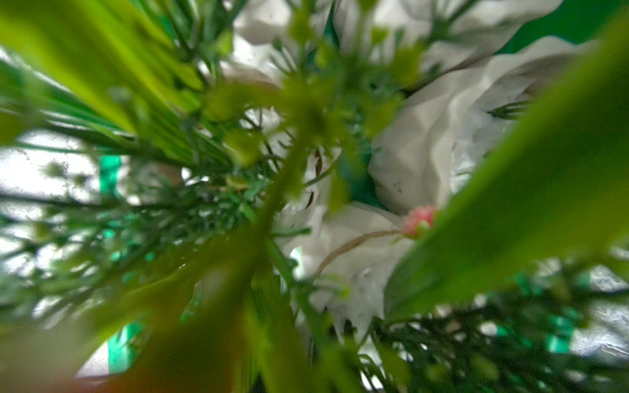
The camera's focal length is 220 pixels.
[request] Nearer to camera: point <290, 308>, or point <347, 374>?
[reply] point <347, 374>
[request] How far back from the lens is point <536, 62>? A rough figure will do.
[reply] 86 millimeters
[request] camera to point <282, 368> distance pls
A rough figure will do.
[reply] 63 millimeters
[request] distance from camera to point <296, 343>? A rough figure will do.
[reply] 73 millimeters
